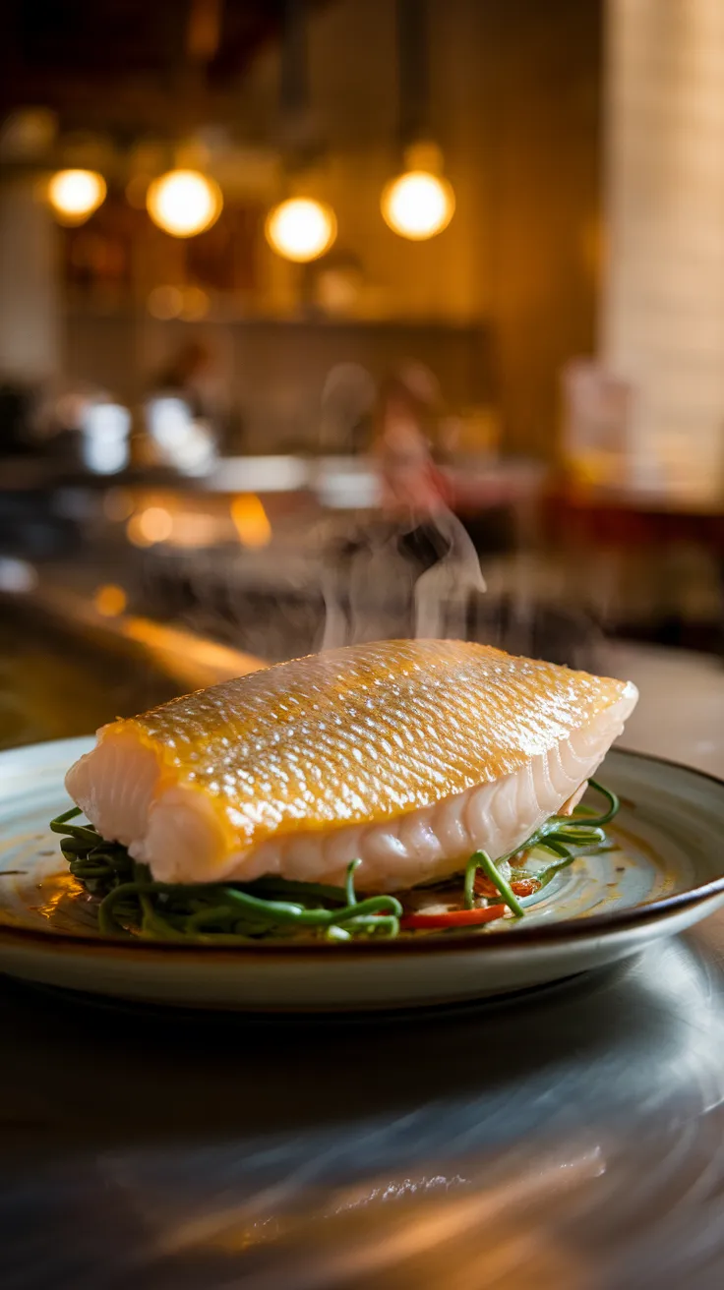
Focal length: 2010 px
**Using depth, how far is the fish fillet at column 352, row 764 from the red chili slice at column 452, row 918, in inches?**
2 inches

**How far from the camera would you say the fish fillet is?
[1] 21 inches [2] 15 inches**
1

**How long is the fish fillet in reality?
[1] 3 inches [2] 6 inches**
2

**Determine whether the fish fillet is narrower than 3.8 inches.
[1] No [2] Yes**
2

**At what distance from the camera does the red chili slice at column 452, row 918 appear?
[1] 21 inches [2] 41 inches**
1

